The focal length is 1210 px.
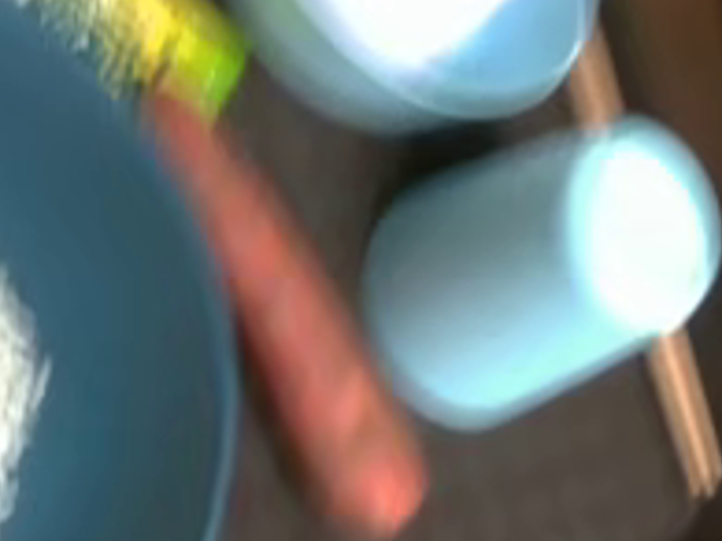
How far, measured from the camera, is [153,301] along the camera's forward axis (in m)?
0.288

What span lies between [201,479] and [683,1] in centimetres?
31.7

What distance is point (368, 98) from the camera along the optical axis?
1.166 ft

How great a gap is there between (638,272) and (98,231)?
0.427ft

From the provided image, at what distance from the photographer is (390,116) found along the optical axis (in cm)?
37.7

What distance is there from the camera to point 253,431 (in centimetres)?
33.3

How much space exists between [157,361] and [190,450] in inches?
0.89

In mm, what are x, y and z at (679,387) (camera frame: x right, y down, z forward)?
(114, 42, 421)

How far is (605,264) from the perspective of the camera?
0.995 feet

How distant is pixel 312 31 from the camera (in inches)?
13.21

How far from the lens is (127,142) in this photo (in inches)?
11.18

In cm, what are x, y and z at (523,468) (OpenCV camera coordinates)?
(5.2, 6.2, 37.7)

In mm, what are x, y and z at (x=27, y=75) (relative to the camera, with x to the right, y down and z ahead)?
(-70, -43, 285)

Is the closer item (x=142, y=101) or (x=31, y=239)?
(x=31, y=239)

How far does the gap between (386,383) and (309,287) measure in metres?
0.049

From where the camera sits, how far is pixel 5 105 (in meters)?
0.290

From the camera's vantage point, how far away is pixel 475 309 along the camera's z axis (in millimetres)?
331

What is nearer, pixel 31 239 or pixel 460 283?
pixel 31 239

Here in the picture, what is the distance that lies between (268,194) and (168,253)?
0.246 ft

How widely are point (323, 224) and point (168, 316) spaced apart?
0.086 meters
